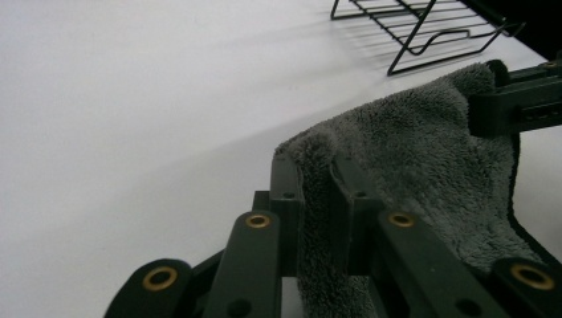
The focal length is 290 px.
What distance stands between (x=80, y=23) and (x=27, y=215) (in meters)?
0.18

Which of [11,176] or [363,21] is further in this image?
[363,21]

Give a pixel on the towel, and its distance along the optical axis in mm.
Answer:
[412, 164], 141 mm

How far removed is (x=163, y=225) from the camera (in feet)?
0.53

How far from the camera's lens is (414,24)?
0.40m

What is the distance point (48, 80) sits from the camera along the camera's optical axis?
0.667ft

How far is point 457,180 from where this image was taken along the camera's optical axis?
15.1 cm

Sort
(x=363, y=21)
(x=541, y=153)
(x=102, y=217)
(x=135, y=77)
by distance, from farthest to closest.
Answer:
(x=363, y=21)
(x=541, y=153)
(x=135, y=77)
(x=102, y=217)

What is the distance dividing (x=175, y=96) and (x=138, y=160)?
0.06m

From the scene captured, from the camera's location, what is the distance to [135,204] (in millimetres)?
166

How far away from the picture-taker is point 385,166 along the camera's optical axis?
0.444ft

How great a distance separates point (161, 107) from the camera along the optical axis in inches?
8.35

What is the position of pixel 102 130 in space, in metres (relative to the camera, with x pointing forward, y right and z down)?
(0.189, -0.118, -0.019)

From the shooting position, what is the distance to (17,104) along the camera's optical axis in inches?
7.35

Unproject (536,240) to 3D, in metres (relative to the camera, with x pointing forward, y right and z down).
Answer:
(0.208, 0.186, 0.059)

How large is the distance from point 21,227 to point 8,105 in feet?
0.30

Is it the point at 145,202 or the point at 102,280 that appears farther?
the point at 145,202

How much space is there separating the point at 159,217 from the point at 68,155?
2.77 inches
